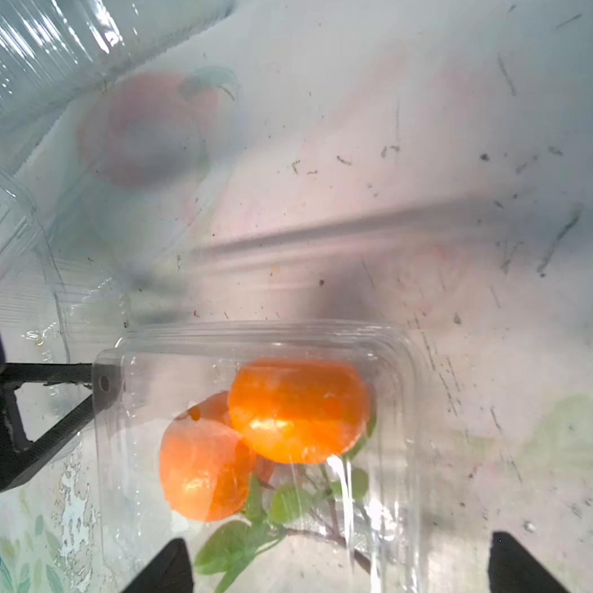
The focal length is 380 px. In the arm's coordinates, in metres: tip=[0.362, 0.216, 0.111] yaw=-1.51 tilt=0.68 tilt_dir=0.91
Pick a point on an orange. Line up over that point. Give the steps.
Orange: at (297, 403)
Spot straight below the gripper: (440, 443)
Offset right in the picture ≈ -0.048 m
Offset up in the picture ≈ 0.021 m
Picture right, in the arm's axes = (cos(yaw), sin(yaw)) = (cos(-1.51), sin(-1.51)) = (0.061, -0.998)
Picture up, in the arm's axes = (-sin(yaw), cos(yaw)) = (0.998, 0.061)
Move = offset right * picture right + offset up * picture up = -0.048 * (0.061, -0.998) + 0.021 * (0.998, 0.061) = (0.018, 0.049) m
Goal = tip + move = (0.362, 0.216) + (0.018, 0.049) = (0.380, 0.265) m
Distance to move = sqrt(0.018^2 + 0.049^2) = 0.052 m
Already lined up (within 0.02 m)? 0.052 >= 0.02, so no
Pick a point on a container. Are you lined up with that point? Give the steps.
Container: at (319, 537)
Spot straight below the gripper: (440, 443)
Offset right in the picture ≈ -0.068 m
Offset up in the picture ≈ -0.061 m
Picture right, in the arm's axes = (cos(yaw), sin(yaw)) = (cos(-1.51), sin(-1.51)) = (0.061, -0.998)
Picture up, in the arm's axes = (-sin(yaw), cos(yaw)) = (0.998, 0.061)
Move = offset right * picture right + offset up * picture up = -0.068 * (0.061, -0.998) + (-0.061) * (0.998, 0.061) = (-0.065, 0.064) m
Goal = tip + move = (0.362, 0.216) + (-0.065, 0.064) = (0.297, 0.280) m
Distance to move = sqrt((-0.065)^2 + 0.064^2) = 0.091 m
Lined up (within 0.02 m)? 0.091 >= 0.02, so no
